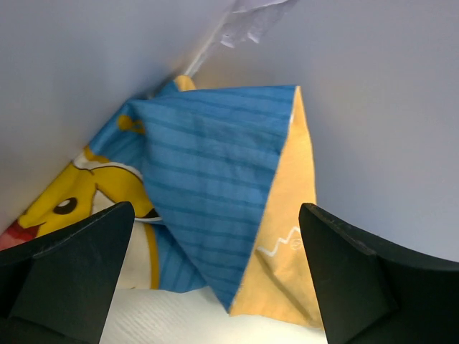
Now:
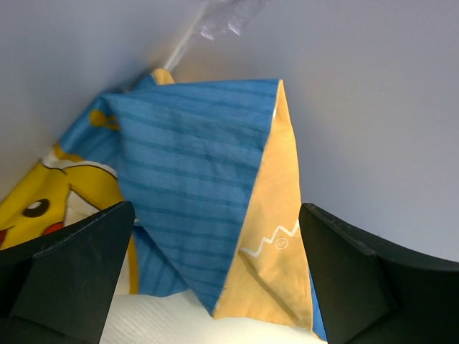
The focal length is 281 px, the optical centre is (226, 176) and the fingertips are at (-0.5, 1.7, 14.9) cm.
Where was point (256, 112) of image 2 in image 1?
[274, 118]
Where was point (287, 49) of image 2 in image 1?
[305, 57]
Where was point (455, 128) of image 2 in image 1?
out of view
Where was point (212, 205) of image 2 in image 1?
[231, 206]
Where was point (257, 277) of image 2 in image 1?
[272, 276]
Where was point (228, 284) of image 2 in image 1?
[244, 281]
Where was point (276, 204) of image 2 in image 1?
[292, 206]
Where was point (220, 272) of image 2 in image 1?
[237, 270]
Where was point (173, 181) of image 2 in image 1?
[195, 182]
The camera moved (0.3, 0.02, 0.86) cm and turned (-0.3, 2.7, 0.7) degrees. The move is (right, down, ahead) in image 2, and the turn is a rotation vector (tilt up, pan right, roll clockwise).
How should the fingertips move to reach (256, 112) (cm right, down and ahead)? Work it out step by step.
In image 1: (274, 118)
Lens distortion: small
Corrected for the turn = (274, 118) rotated by (0.3, -2.7, -0.7) degrees = (260, 116)
Shift in x = 260 − 256 = 4 px, too small to triangulate
Estimated depth ≈ 15.4 cm
Right of the camera = (x − centre x) × depth / focal length = (256 − 226) × 15.4 / 281 = 1.6 cm
Down from the camera = (y − centre y) × depth / focal length = (112 − 176) × 15.4 / 281 = -3.5 cm
From the fingertips = (right, down, depth) − fingertips = (1.6, -3.5, 15.4) − (-0.5, 1.7, 14.9) = (2.1, -5.2, 0.5) cm
Between the fingers? no
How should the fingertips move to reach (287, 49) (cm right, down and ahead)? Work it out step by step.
In image 1: (305, 57)
Lens distortion: small
Corrected for the turn = (305, 57) rotated by (0.3, -2.7, -0.7) degrees = (290, 56)
Shift in y = 56 − 49 = 7 px, too small to triangulate
Estimated depth ≈ 17.9 cm
Right of the camera ≈ 4.0 cm
Down from the camera ≈ -8.2 cm
From the fingertips = (right, down, depth) − fingertips = (4.0, -8.2, 17.9) − (-0.5, 1.7, 14.9) = (4.5, -9.9, 3.0) cm
Between the fingers? no
